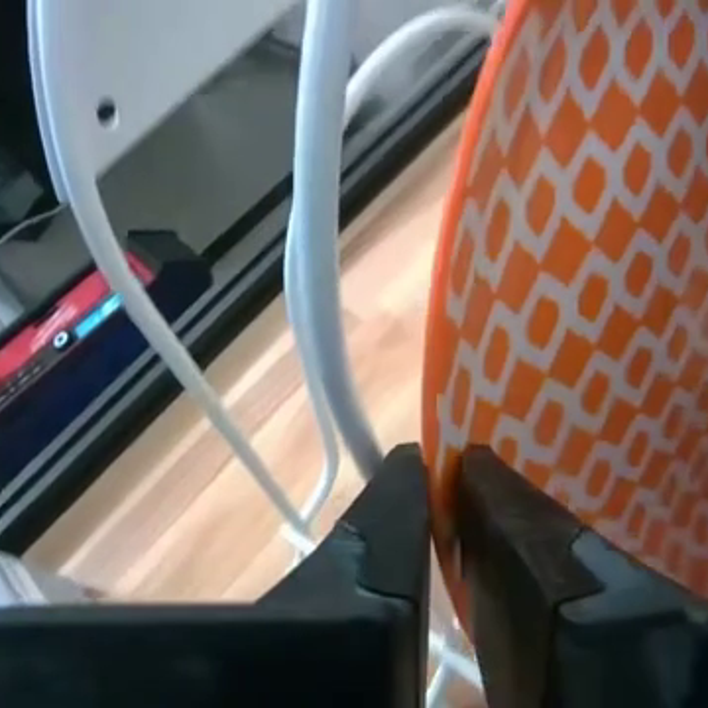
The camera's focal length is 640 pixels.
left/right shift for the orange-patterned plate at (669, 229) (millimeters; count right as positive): 46
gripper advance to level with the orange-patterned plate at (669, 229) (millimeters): 31
